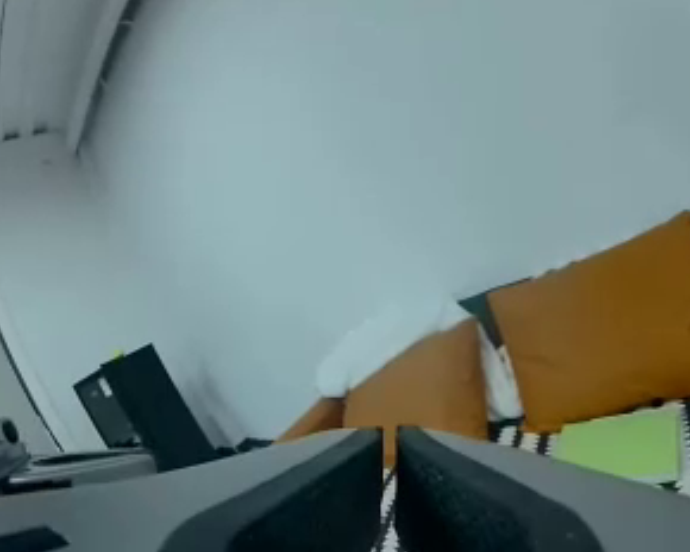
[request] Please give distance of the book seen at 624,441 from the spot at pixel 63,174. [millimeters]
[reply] 3418 millimeters
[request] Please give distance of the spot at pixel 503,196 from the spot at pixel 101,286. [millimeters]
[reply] 2656 millimeters
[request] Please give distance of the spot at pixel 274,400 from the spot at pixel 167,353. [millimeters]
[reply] 1078 millimeters
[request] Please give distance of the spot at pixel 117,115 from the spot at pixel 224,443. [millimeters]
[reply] 2475 millimeters
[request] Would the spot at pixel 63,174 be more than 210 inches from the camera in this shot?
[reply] No
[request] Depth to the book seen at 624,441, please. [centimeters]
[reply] 55 centimeters
